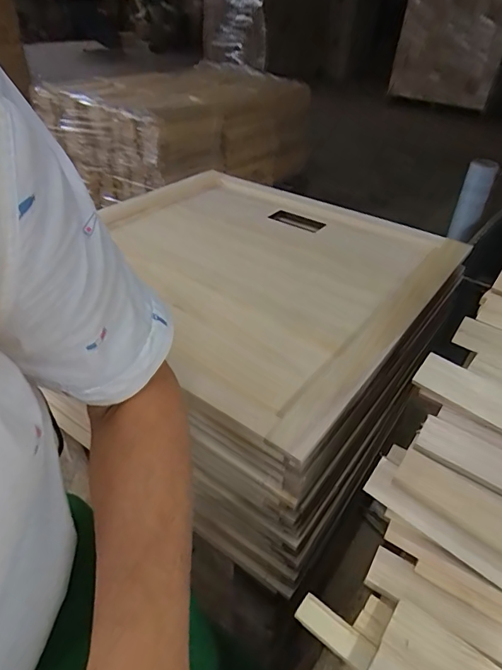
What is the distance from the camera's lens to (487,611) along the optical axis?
0.857 feet

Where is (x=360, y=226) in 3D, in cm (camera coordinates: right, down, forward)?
(17.2, -17.0, 69.3)

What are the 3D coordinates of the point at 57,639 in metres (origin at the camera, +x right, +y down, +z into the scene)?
(-0.105, 0.165, 0.239)

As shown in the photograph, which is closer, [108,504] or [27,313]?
[27,313]

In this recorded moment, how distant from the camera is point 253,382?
16.07 inches

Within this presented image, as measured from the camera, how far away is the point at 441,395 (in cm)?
31.3

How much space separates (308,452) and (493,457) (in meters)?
0.13

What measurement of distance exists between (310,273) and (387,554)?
1.176ft

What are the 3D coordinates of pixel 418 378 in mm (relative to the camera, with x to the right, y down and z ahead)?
(122, 32, 320)

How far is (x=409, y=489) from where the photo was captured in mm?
275

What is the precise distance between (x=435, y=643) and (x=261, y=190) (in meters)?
0.70

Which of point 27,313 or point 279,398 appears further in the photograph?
point 279,398

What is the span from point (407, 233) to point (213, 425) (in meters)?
0.44

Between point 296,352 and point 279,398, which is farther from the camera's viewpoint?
point 296,352

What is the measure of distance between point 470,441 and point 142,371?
22.3cm

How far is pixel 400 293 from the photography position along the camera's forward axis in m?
0.55

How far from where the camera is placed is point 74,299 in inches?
8.76

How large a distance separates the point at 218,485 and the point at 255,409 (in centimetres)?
14.7

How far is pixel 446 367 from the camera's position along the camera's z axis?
0.32 metres

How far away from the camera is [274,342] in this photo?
459mm

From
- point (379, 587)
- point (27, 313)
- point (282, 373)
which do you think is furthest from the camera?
point (282, 373)

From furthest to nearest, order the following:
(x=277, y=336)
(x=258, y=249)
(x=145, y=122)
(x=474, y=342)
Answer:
(x=145, y=122) → (x=258, y=249) → (x=277, y=336) → (x=474, y=342)

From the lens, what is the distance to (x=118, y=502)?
0.24m
